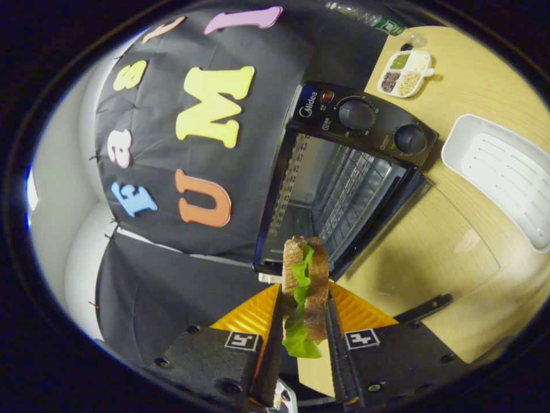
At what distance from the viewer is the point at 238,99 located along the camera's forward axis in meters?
0.538

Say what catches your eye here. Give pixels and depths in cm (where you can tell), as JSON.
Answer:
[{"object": "tabletop", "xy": [494, 109]}, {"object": "sandwich", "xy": [305, 280], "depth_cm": 11.1}, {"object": "white tray", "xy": [507, 177]}, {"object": "electric oven", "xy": [344, 172]}]

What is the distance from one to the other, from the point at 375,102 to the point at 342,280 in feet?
1.262

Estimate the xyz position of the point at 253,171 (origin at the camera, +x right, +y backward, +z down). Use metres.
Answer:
(-0.087, -0.719, -0.155)

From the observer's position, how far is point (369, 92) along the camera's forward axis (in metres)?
0.357

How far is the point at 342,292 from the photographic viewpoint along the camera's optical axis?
0.110m

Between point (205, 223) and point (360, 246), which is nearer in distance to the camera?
point (360, 246)

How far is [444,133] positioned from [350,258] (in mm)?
286

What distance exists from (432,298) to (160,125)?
996 millimetres

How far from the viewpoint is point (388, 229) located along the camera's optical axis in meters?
0.253

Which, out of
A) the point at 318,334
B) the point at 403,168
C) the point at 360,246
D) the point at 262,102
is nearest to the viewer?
the point at 318,334

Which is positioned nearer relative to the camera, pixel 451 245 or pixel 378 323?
pixel 378 323

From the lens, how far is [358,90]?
130 mm

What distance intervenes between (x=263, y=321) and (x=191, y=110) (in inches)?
30.09

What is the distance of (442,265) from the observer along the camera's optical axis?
133 millimetres

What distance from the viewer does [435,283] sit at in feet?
0.440

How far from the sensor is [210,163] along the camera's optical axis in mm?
726

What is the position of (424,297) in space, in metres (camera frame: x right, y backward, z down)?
(0.174, -0.141, 0.126)
